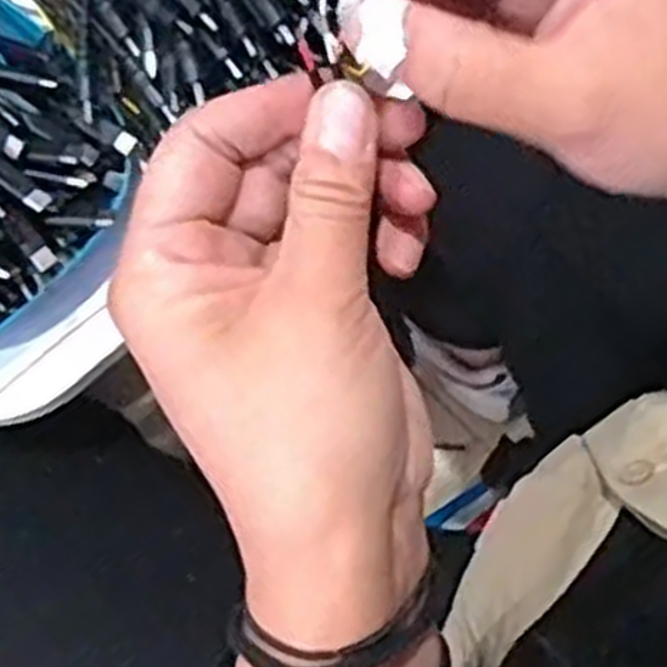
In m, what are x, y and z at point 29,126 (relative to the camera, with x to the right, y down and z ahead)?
(-0.112, -0.077, 0.404)

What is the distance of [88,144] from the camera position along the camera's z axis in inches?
16.14

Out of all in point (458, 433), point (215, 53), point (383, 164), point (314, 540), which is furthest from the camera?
point (458, 433)

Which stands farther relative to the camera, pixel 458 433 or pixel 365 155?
pixel 458 433

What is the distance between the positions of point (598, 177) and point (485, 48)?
0.04 metres

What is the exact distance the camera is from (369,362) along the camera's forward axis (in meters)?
0.25

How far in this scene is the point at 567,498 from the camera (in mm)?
390

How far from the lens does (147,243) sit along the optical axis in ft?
0.85

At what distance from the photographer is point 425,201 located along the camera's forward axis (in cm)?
27.4

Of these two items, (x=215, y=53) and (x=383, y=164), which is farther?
(x=215, y=53)

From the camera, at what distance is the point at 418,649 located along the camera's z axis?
29.5 centimetres

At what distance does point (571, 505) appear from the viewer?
15.17 inches

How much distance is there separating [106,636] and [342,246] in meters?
0.31

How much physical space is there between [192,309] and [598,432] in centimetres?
20.6

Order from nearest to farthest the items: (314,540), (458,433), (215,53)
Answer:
1. (314,540)
2. (215,53)
3. (458,433)

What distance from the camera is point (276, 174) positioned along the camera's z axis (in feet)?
0.93

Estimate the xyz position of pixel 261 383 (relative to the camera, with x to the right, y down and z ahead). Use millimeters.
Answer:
(-16, 11, 250)

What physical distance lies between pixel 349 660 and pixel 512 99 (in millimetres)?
141

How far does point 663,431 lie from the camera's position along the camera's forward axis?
37.4cm

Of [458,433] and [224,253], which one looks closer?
[224,253]

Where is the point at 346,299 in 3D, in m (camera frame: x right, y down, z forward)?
(0.003, -0.008, 0.252)

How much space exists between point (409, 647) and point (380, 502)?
5.4 cm
